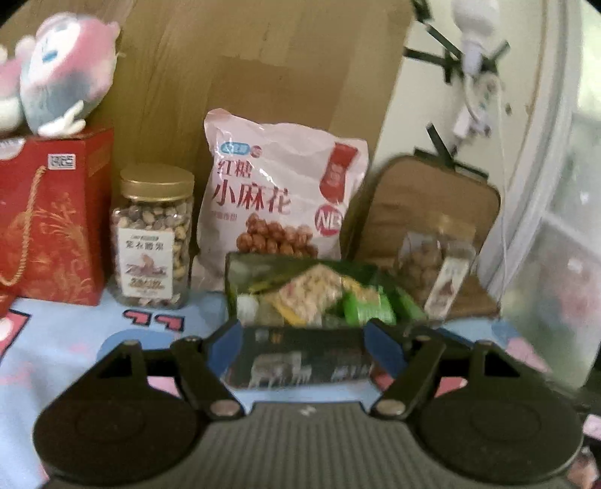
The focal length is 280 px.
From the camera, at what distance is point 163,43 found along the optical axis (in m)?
0.244

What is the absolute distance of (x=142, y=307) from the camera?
0.293 metres

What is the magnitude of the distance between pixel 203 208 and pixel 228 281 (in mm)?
131

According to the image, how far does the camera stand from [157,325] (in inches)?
10.86

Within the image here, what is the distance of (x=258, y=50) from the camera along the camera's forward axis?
0.287 metres

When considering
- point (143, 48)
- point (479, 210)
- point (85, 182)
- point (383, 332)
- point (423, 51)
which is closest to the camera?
point (383, 332)

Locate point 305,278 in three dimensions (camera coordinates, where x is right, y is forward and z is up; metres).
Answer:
(-0.003, 0.297, -0.021)

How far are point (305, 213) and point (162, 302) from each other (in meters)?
0.209

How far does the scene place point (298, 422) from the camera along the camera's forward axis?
56mm

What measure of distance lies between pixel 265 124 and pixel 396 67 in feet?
0.747

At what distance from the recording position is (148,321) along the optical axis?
0.905ft

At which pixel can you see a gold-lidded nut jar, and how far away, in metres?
(152,241), 0.258 metres

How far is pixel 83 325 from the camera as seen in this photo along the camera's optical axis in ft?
0.754

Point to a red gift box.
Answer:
(53,218)

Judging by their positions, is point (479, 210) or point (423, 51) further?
point (479, 210)

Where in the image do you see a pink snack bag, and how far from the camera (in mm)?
(278, 199), 334 mm

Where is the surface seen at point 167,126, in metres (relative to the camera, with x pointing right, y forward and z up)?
(-0.186, 0.306, 0.175)

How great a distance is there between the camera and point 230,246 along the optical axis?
1.107ft

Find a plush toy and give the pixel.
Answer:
(60, 75)

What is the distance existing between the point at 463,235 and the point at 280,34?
0.371 meters

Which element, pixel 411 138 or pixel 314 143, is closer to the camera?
pixel 314 143

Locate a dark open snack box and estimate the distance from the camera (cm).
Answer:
(301, 357), 23.4 cm
